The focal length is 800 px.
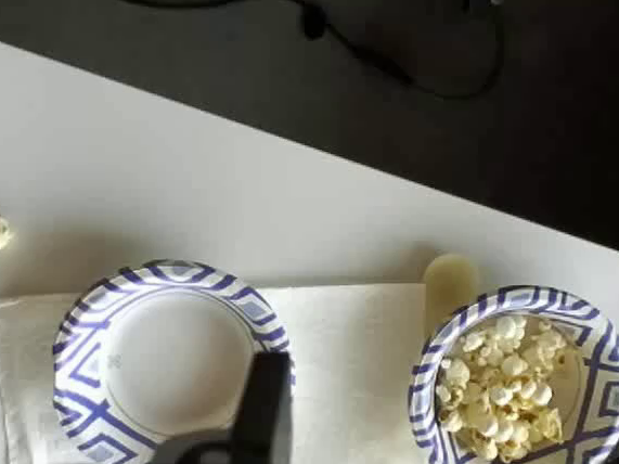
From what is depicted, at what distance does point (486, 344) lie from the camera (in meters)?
0.523

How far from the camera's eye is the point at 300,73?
1282 millimetres

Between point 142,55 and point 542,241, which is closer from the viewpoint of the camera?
point 542,241

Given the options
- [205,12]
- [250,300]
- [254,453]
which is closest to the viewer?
[254,453]

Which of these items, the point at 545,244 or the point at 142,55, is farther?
the point at 142,55

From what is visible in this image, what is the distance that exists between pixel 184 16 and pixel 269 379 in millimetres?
1187

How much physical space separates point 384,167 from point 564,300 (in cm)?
82.7

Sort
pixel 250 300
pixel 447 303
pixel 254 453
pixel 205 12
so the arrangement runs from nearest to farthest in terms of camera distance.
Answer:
pixel 254 453
pixel 250 300
pixel 447 303
pixel 205 12

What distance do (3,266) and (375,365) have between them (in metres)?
0.247

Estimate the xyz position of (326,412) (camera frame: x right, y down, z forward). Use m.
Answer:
(0.012, 0.123, 0.533)

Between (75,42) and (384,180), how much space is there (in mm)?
885

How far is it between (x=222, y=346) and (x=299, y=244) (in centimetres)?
8.5

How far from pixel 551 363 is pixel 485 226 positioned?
0.344ft

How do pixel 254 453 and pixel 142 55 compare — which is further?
pixel 142 55

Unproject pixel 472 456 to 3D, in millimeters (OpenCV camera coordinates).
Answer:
(111, 154, 527)

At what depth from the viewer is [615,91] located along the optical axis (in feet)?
4.263

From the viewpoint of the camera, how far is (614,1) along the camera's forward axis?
1280 millimetres

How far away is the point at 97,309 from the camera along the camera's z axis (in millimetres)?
487

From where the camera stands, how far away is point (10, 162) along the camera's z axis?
0.504m

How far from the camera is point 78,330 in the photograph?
48.8 centimetres

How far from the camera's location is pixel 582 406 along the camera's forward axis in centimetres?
52.6

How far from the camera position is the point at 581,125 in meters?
1.307

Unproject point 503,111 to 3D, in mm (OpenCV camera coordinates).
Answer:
(318, -196, 1302)
